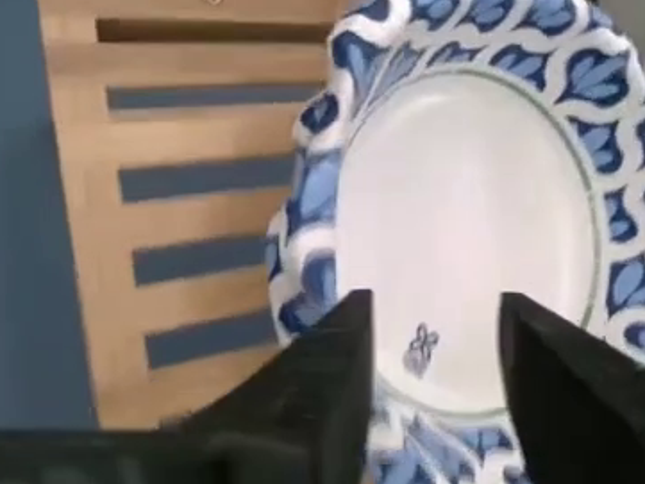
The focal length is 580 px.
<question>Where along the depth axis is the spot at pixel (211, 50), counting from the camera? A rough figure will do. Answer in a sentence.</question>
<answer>It's roughly 0.22 m from the lens.</answer>
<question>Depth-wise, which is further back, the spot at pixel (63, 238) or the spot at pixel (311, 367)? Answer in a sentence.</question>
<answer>The spot at pixel (63, 238) is further away.</answer>
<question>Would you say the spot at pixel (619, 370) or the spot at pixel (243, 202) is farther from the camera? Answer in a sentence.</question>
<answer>The spot at pixel (243, 202) is farther.</answer>
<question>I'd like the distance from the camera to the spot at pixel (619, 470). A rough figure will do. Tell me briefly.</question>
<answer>Looks like 0.06 m.</answer>
